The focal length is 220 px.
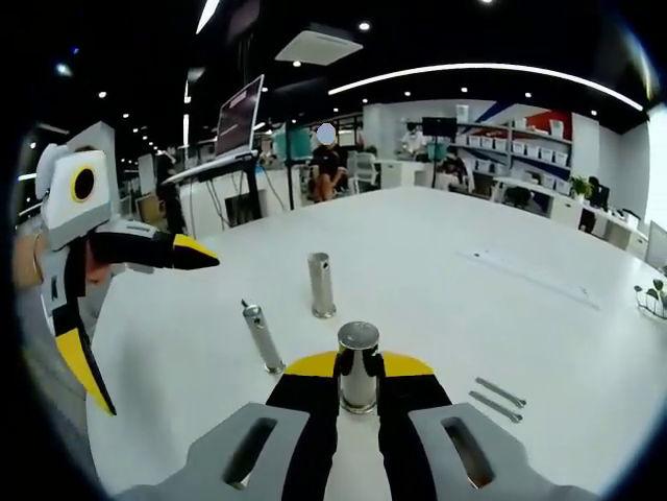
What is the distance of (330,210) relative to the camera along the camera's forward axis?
0.587 metres

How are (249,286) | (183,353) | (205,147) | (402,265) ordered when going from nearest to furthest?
1. (183,353)
2. (249,286)
3. (402,265)
4. (205,147)

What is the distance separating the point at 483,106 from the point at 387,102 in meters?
2.626

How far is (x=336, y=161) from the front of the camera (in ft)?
7.515

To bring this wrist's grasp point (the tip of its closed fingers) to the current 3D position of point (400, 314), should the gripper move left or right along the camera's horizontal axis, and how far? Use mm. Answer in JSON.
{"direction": "right", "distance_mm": 51}

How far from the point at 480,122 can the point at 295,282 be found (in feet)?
19.239

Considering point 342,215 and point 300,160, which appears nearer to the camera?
point 342,215

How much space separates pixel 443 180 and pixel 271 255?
169.72 inches

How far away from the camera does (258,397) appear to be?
131mm

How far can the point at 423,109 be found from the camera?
15.215 feet

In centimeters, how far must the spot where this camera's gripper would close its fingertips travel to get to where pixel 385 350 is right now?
6.2

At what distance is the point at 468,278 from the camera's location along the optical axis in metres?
0.269

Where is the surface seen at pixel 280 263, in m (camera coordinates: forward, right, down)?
(0.322, -0.100, 0.012)

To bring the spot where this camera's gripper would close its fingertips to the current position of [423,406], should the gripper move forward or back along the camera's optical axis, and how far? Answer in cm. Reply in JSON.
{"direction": "back", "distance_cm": 6.8}

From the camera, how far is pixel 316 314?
21.8 cm

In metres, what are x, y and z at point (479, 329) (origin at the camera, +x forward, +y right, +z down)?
(0.185, 0.133, 0.074)

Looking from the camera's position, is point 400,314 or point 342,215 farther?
point 342,215

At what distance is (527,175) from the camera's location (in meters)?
3.332

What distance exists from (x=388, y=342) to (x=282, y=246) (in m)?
0.263

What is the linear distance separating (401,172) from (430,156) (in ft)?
3.122

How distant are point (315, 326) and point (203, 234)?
195.6 cm

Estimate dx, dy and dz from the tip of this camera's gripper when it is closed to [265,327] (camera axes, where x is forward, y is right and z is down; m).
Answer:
(0.008, -0.058, -0.014)

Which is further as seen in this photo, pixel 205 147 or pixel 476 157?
pixel 476 157

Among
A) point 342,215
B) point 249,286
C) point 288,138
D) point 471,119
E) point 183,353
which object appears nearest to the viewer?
point 183,353

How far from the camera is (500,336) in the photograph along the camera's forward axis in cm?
17.0

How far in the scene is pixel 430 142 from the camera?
146.68 inches

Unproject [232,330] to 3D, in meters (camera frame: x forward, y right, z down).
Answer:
(0.195, -0.117, 0.077)
